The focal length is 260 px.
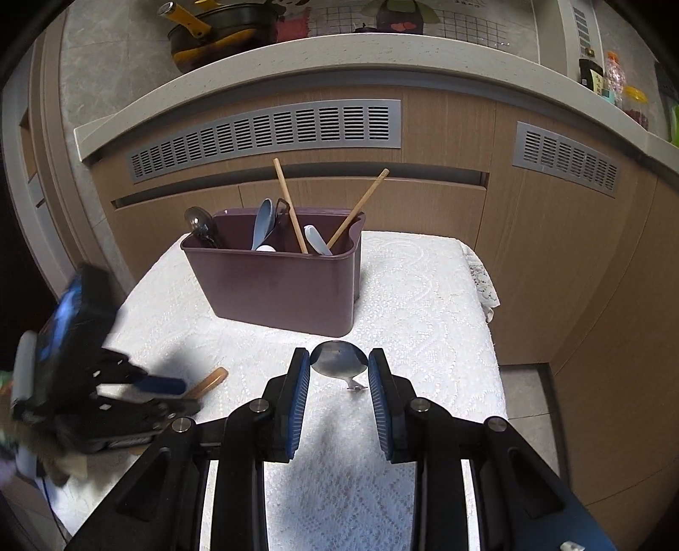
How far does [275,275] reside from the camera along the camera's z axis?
0.231m

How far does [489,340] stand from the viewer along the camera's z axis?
9.94 inches

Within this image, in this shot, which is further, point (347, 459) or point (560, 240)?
point (560, 240)

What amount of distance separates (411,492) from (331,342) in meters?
0.141

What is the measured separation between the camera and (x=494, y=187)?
0.356m

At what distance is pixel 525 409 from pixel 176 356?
908 millimetres

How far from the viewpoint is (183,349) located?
0.265 m

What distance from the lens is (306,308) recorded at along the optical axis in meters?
0.252

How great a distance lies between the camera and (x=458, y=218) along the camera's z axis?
1.333 feet

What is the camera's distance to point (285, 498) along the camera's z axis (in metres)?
0.149

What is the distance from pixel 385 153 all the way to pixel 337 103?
0.108 metres

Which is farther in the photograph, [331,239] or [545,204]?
[545,204]

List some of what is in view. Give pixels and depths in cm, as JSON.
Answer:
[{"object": "shiny silver spoon", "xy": [338, 363], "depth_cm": 12.4}, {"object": "white cloth", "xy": [425, 297], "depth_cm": 31.1}, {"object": "maroon caddy", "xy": [280, 284], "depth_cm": 23.8}]

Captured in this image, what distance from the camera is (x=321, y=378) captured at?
237 millimetres

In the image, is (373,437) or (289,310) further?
(289,310)

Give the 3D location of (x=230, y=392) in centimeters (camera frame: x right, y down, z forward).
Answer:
(-10.4, 10.2, 22.5)

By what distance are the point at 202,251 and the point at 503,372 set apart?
907 mm

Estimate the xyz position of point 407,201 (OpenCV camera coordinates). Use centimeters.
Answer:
(11.6, -14.4, 40.7)
